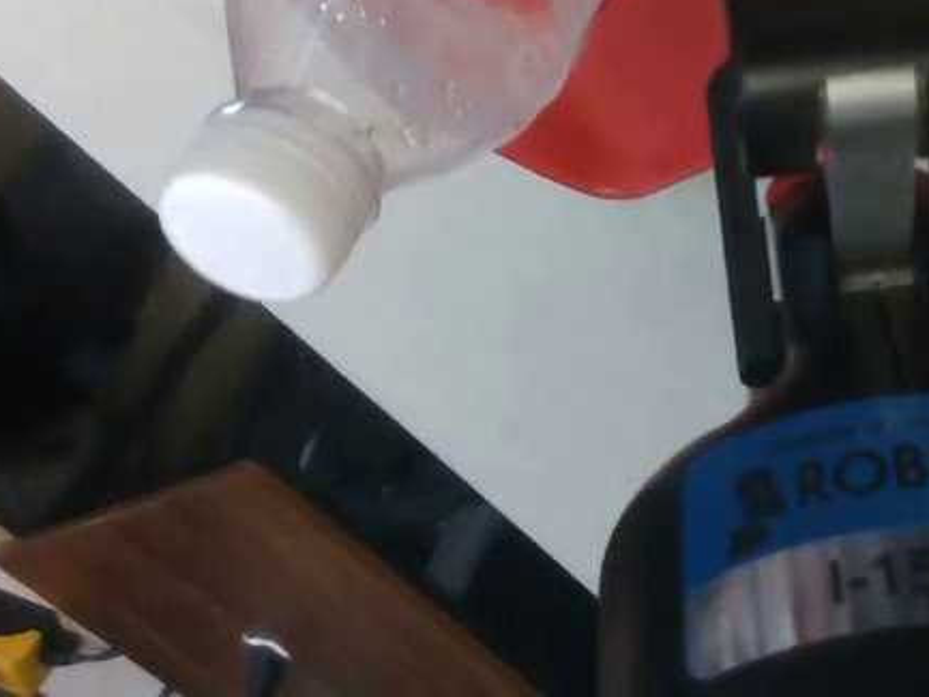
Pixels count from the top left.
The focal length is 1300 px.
width across the cap: 3.1 centimeters
